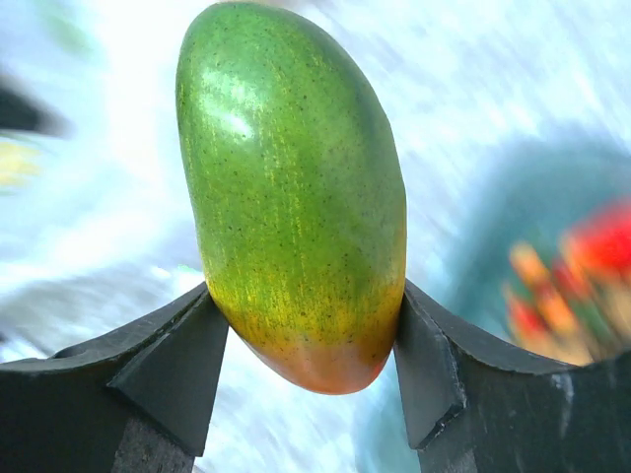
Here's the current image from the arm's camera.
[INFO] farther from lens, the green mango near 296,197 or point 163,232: point 163,232
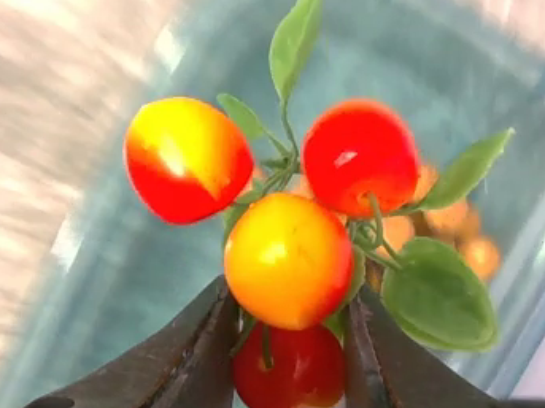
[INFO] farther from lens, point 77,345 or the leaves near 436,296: point 77,345
